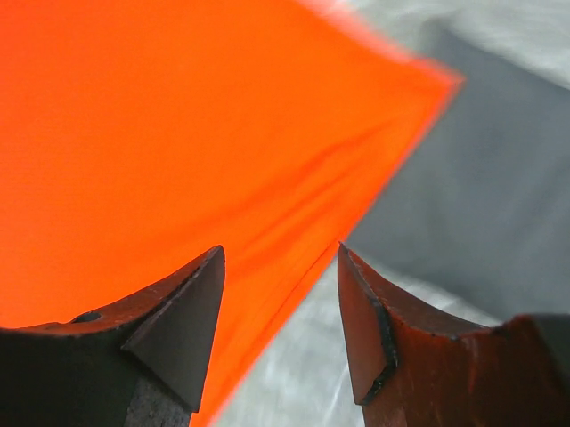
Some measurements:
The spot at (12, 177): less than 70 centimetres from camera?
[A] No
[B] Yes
B
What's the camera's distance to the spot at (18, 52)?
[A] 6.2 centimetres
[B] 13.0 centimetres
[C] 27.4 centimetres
C
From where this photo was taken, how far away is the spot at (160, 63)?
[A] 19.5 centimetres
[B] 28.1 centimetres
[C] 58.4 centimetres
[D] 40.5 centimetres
B
